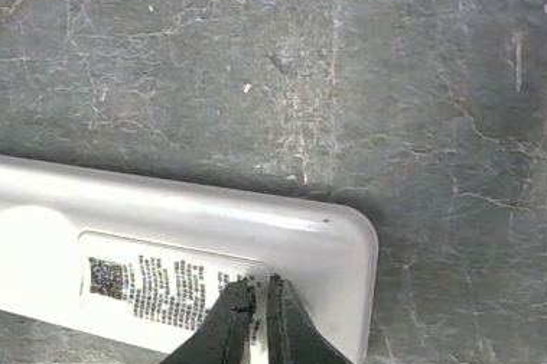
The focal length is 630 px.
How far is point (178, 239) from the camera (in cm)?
16.0
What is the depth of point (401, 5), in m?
0.143
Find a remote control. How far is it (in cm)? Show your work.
Location: (158, 243)
Endpoints: (146, 347), (171, 181)
Apparent span = sqrt((171 - 146)^2 + (347 - 181)^2) = 168 px
Real span: about 4.6 cm
Distance = focal length * real span / apparent span = 630 * 4.6 / 168 = 17.2 cm
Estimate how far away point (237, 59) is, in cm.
16.0
